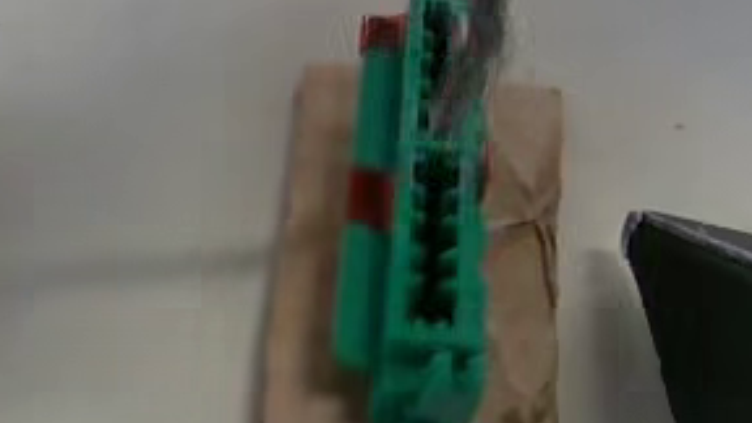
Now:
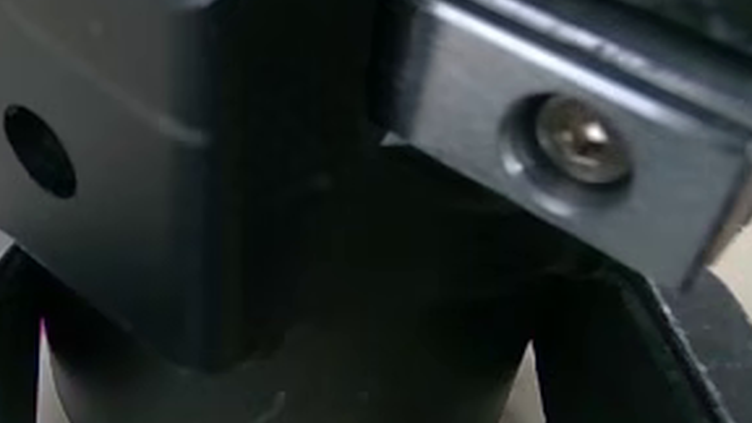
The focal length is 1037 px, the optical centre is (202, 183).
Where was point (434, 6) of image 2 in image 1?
out of view
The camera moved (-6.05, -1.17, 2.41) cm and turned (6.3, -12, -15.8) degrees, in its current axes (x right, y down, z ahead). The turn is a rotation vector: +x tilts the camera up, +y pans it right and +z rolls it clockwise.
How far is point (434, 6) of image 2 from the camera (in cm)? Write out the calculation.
In image 1: out of view, so can't triangulate
Estimated depth ≈ 5.3 cm
